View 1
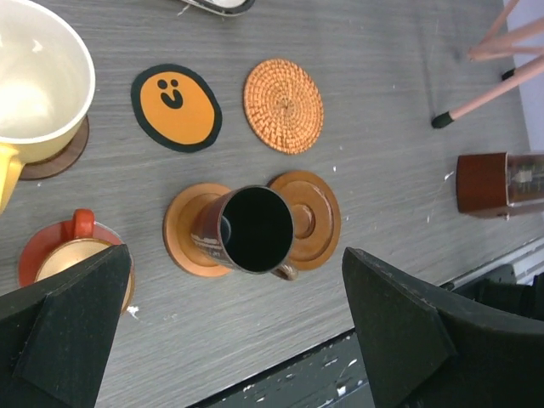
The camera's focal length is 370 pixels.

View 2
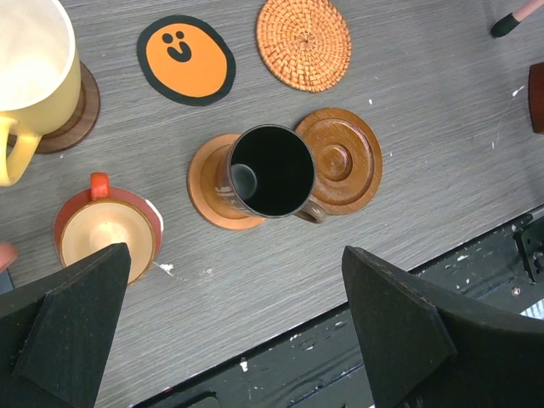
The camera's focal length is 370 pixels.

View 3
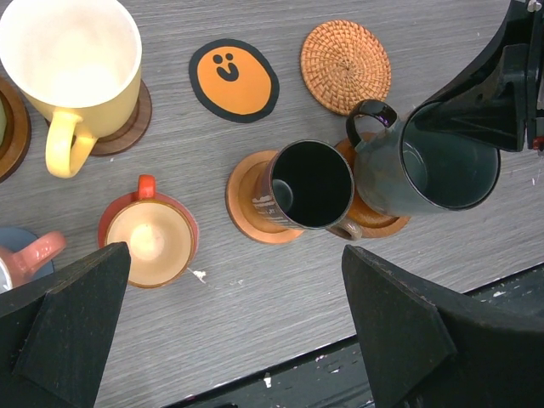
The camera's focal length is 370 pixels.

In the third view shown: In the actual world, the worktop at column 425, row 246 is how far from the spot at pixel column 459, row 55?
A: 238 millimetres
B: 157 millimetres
A
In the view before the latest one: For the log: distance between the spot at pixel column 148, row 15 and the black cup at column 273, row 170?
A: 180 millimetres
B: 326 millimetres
A
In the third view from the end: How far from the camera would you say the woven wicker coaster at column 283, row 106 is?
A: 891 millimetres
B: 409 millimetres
B
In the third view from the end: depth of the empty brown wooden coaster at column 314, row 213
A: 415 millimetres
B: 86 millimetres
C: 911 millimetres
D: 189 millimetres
A
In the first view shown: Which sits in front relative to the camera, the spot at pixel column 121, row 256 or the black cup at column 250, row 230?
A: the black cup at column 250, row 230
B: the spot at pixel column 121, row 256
B
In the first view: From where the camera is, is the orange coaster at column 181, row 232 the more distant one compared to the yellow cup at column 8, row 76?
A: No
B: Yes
B
